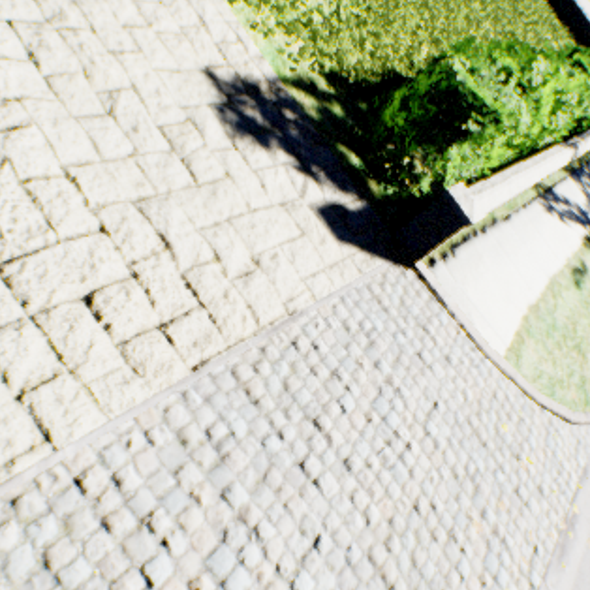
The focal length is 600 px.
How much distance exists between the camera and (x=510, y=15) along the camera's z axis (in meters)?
16.6

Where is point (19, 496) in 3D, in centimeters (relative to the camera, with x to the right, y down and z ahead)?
(-143, 107, 320)

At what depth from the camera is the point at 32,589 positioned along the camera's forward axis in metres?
2.99

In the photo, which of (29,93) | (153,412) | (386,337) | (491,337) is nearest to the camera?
(153,412)

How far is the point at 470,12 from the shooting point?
14.3 m

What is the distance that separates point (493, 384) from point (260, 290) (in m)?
3.06

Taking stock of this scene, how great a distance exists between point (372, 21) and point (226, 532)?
8.69 meters

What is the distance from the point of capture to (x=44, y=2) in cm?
533

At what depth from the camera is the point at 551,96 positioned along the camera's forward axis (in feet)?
23.5

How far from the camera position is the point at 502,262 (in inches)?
324

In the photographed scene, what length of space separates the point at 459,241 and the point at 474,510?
363cm

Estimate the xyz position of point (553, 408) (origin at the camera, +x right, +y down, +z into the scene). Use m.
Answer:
(3.13, 1.38, 7.02)

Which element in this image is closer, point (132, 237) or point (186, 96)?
point (132, 237)

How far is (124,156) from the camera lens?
16.3ft

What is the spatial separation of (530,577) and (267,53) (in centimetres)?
630

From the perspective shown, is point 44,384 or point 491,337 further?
point 491,337

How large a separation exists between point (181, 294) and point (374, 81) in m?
5.43

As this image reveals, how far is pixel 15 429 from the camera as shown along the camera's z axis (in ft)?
11.1

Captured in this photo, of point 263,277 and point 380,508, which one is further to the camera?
point 263,277

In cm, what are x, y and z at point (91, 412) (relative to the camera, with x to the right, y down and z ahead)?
(-122, 72, 368)

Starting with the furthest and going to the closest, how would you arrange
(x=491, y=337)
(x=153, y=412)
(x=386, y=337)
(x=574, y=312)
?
1. (x=574, y=312)
2. (x=491, y=337)
3. (x=386, y=337)
4. (x=153, y=412)

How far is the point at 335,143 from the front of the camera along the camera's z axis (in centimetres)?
720

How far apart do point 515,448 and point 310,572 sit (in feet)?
10.5
